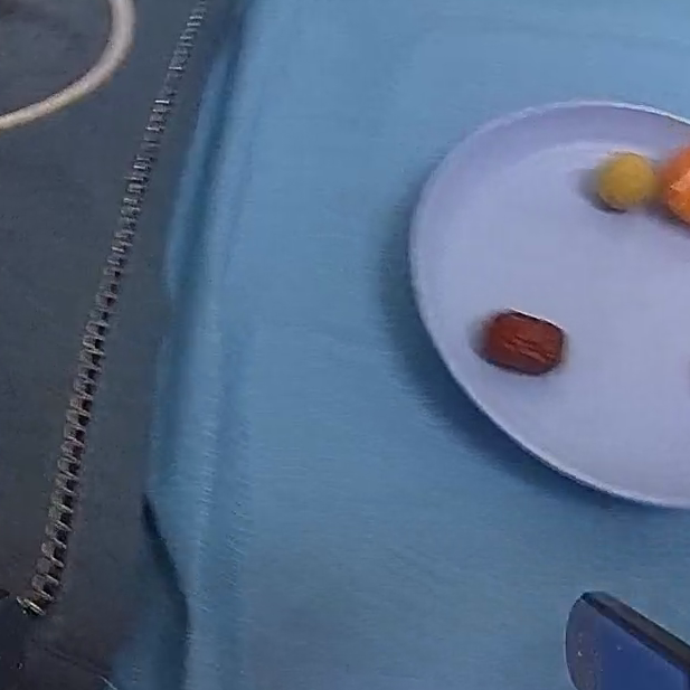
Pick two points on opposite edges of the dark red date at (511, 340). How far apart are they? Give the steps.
True size ≈ 3.4 cm
Edges: (479, 331), (563, 356)
Size in the image = √((563 − 479)² + (356 − 331)²) = 88 px
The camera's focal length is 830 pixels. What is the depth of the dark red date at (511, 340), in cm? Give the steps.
Depth = focal length × true size ÷ size in the image = 830 × 3.4 ÷ 88 = 32.1 cm
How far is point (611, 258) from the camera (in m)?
0.336
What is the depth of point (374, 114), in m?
0.390
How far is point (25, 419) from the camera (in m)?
0.240
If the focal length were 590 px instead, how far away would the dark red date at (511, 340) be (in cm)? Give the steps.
Depth = focal length × true size ÷ size in the image = 590 × 3.4 ÷ 88 = 22.8 cm
